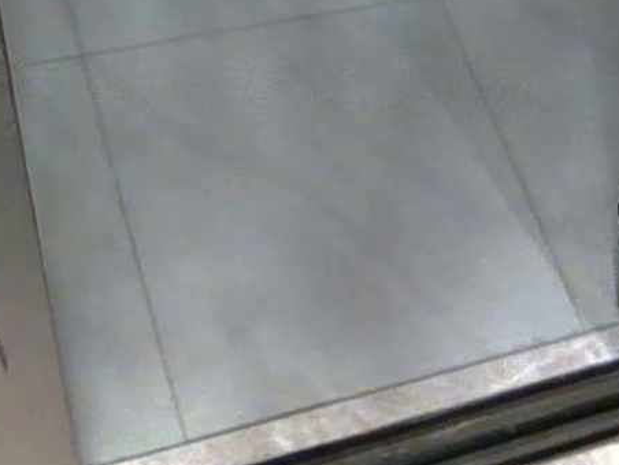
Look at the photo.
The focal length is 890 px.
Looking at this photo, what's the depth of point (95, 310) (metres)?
Measured from the camera, point (95, 310) is 1.17 meters away.
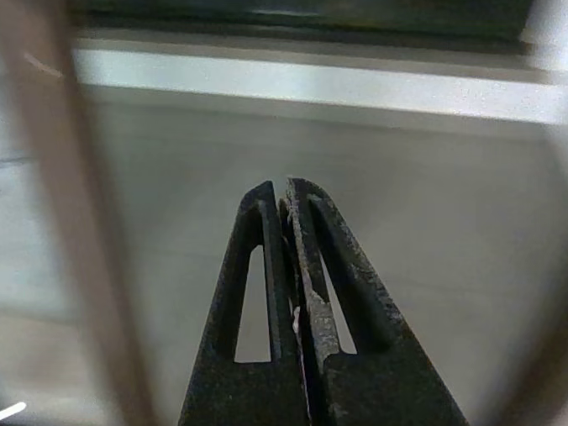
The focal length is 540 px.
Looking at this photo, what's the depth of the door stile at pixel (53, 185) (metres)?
Measured from the camera, the door stile at pixel (53, 185) is 0.55 meters away.
